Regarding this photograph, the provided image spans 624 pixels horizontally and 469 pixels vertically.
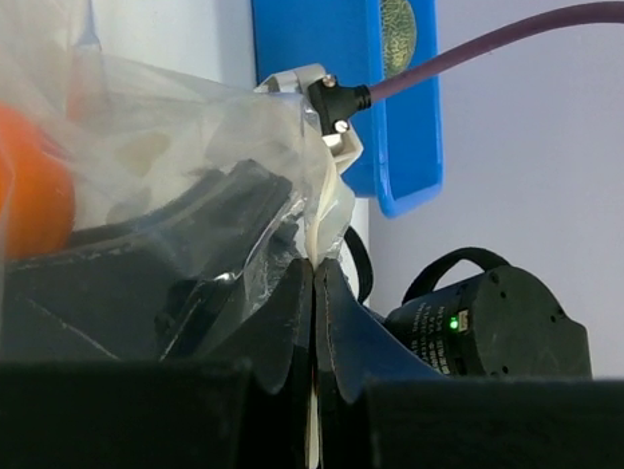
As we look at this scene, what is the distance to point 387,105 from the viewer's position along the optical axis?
0.688 meters

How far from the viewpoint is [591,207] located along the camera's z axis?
2.434 feet

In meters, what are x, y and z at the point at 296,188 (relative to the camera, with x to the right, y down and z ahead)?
(-0.005, -0.014, 0.154)

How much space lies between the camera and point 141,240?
0.543 feet

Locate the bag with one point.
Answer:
(172, 138)

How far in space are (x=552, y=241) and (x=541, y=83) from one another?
0.774 feet

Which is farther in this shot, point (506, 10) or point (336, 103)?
point (506, 10)

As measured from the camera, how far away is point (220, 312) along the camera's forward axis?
0.536 ft

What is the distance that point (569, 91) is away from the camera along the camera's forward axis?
75.3 centimetres

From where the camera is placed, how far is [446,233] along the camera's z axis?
815 millimetres

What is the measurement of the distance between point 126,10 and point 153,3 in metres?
0.031

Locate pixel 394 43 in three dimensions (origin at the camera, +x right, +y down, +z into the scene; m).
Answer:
(0.084, -0.194, 0.521)

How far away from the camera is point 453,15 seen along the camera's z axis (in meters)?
0.815

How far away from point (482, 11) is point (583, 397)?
883 millimetres

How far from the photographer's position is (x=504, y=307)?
182 mm

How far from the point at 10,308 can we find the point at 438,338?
140mm

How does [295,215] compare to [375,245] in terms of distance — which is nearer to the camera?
[295,215]
